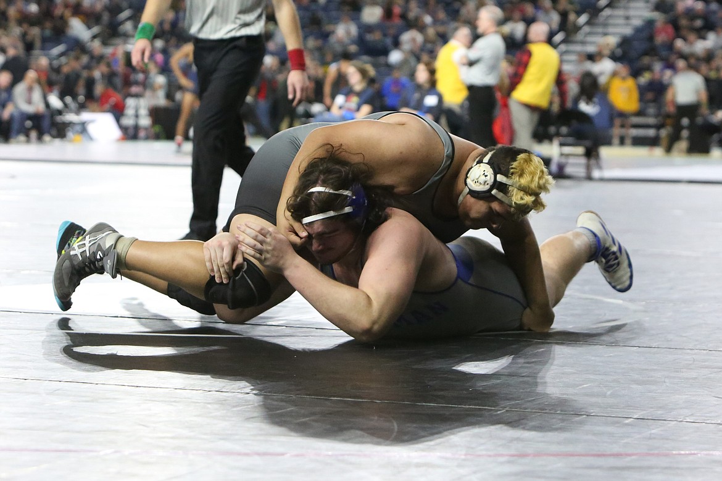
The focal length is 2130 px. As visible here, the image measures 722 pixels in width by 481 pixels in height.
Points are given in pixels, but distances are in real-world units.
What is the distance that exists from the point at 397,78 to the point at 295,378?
25536 mm

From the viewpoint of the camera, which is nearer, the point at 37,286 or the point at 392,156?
the point at 392,156

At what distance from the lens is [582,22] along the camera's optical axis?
135ft

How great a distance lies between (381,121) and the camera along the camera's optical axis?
5781mm

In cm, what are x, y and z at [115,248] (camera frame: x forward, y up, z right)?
(596, -2, -69)

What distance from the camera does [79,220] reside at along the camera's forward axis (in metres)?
11.4

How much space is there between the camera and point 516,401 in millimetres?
4684

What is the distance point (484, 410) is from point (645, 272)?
14.5ft

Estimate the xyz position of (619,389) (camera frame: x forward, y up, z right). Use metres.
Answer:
(4.93, -0.34, 0.60)

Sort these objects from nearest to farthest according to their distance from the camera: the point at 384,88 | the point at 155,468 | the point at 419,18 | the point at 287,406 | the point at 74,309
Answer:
the point at 155,468 → the point at 287,406 → the point at 74,309 → the point at 384,88 → the point at 419,18

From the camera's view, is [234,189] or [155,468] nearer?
[155,468]

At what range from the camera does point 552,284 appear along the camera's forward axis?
6855 millimetres

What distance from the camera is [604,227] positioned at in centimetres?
758

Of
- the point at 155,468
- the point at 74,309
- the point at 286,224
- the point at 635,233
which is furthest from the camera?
the point at 635,233

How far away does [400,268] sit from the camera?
523 cm

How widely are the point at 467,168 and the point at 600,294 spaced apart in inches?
81.2

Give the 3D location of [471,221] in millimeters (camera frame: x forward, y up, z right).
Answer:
(5840, 51, 304)

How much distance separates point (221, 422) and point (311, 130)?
7.47 ft

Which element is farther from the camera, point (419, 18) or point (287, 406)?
point (419, 18)

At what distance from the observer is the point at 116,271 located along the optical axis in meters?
6.00

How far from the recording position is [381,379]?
5.02 m

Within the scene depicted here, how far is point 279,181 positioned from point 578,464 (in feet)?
8.12

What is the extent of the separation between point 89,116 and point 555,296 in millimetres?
29753
